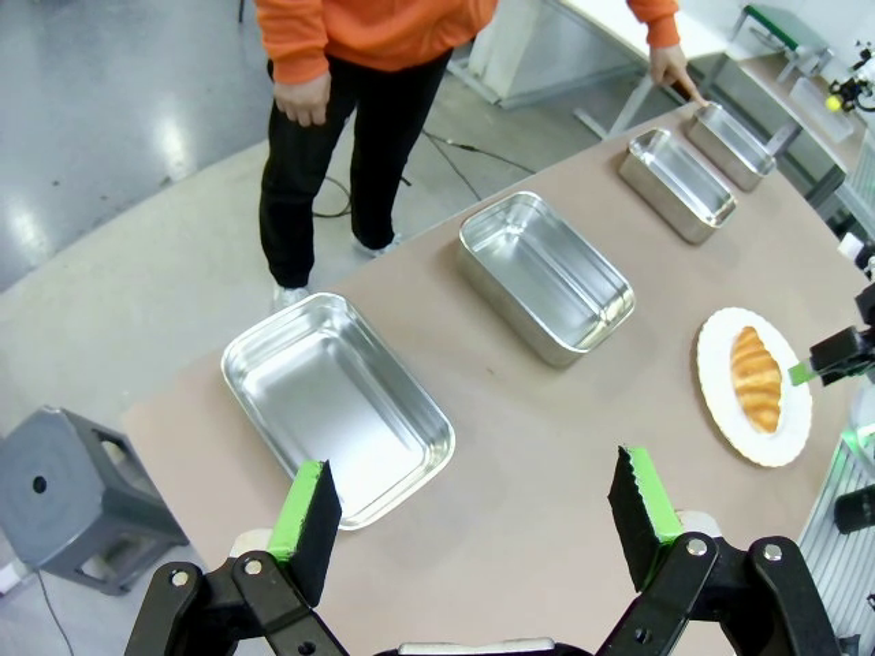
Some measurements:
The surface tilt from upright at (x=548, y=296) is 90°.
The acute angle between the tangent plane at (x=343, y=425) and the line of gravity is 89°.
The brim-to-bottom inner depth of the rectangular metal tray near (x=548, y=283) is 5.2 cm.
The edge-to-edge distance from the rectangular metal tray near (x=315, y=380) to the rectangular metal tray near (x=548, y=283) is 12.7 cm.
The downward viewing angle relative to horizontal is 60°.
